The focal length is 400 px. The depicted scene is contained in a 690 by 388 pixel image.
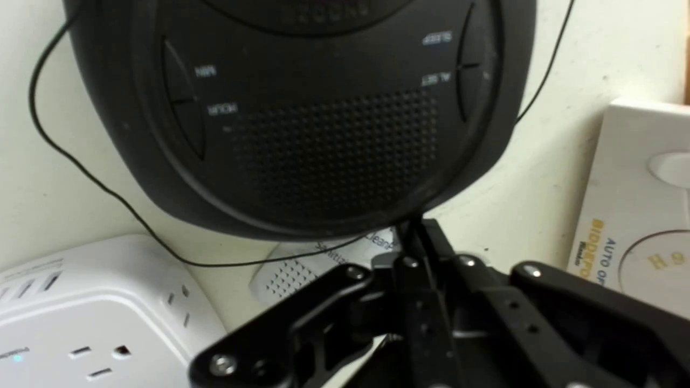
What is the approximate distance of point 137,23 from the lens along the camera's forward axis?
8.9 cm

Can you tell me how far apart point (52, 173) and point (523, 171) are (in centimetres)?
20.3

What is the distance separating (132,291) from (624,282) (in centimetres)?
21.9

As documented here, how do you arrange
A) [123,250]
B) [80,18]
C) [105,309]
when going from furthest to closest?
[123,250] > [105,309] > [80,18]

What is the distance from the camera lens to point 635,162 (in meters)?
0.176

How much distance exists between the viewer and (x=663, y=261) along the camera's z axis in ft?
0.584

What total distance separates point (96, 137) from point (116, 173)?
1.5 cm

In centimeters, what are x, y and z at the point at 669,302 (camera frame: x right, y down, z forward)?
(14.5, 4.8, 17.9)

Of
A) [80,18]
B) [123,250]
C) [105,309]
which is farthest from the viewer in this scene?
[123,250]

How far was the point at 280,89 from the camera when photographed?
0.327 feet

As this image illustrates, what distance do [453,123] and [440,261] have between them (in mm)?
48

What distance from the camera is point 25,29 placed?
0.132 meters

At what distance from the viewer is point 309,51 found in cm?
9.7

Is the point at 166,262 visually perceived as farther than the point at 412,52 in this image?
Yes

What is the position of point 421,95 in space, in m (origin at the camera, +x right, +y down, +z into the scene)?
(0.020, -0.028, 0.108)

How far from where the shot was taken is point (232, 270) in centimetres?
18.8

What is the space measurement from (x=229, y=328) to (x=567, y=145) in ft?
0.626

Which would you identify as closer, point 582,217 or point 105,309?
point 105,309

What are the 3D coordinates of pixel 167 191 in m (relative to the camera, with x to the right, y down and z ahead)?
(-0.049, -0.002, 0.108)

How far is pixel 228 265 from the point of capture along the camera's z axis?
0.610ft

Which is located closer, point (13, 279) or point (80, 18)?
point (80, 18)

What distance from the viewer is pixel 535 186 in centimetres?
19.6

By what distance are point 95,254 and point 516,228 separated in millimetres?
195
